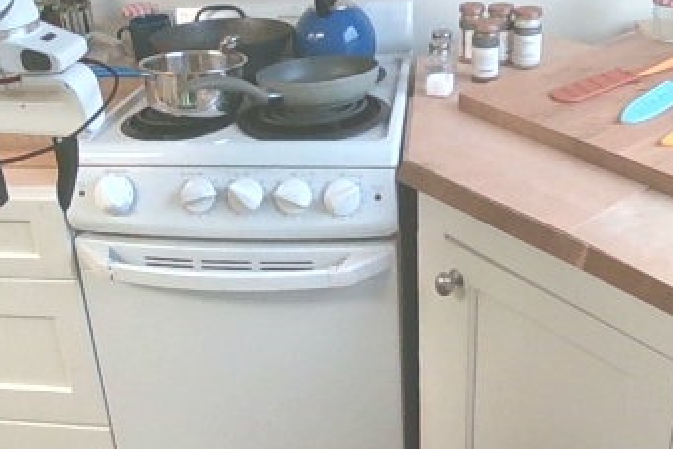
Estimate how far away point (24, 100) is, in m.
0.842
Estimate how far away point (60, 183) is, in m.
0.887
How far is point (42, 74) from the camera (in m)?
0.812
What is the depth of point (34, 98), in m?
0.841
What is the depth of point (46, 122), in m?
0.847
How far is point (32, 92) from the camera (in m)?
0.838
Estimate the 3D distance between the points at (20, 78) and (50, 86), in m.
0.031
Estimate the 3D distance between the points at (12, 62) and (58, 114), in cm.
7.3
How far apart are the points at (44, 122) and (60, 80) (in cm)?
6.3
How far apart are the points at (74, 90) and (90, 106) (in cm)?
2.9
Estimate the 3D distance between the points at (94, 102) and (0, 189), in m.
0.180
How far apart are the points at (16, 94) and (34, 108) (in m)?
0.025
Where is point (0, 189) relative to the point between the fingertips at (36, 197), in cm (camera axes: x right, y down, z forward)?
-4.2, -0.9, -0.1
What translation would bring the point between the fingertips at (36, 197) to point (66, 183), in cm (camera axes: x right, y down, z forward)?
4.5, -1.9, -3.4
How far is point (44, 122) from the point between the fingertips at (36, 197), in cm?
11.8
